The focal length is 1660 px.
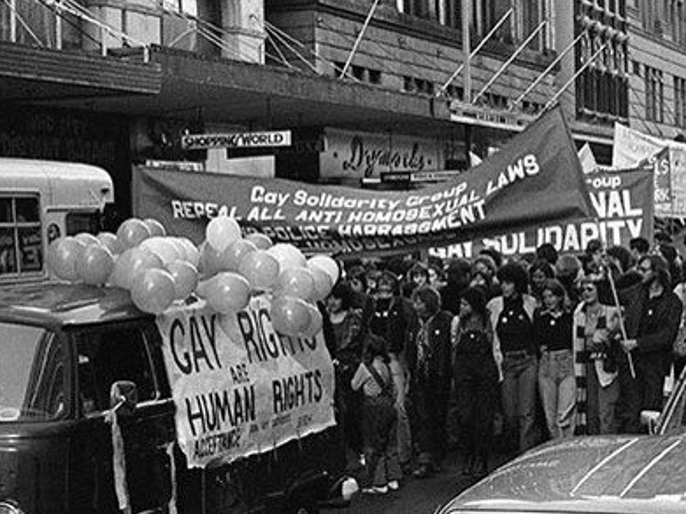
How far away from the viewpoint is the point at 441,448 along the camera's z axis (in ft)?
49.0

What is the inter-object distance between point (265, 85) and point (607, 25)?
2541 cm

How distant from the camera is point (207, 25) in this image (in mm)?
29075

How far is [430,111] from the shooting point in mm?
31851

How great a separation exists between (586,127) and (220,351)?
1450 inches

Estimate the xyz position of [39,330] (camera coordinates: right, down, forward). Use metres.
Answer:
(-1.49, 0.36, 8.16)

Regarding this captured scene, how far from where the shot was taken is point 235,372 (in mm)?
9643

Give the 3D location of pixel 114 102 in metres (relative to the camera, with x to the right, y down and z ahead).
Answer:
(-3.47, -2.35, 25.19)

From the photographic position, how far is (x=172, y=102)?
26.8 m

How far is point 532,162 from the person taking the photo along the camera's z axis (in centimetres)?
1303

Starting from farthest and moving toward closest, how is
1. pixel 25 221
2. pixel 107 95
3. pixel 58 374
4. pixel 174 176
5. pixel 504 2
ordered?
pixel 504 2 → pixel 107 95 → pixel 25 221 → pixel 174 176 → pixel 58 374

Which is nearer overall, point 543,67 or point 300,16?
point 300,16

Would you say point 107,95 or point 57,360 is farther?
point 107,95

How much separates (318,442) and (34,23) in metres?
15.6

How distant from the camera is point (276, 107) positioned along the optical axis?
93.0 ft

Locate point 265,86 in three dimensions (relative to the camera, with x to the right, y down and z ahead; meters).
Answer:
(-1.19, -2.62, 25.51)

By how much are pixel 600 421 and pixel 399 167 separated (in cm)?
2197

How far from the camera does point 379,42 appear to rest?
36.2 meters

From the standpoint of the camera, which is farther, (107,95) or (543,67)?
(543,67)

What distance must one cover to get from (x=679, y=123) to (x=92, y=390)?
5235 centimetres

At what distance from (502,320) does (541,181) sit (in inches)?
63.8

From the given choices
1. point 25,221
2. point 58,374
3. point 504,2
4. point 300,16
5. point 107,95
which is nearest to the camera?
point 58,374

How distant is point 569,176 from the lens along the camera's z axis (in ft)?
42.8
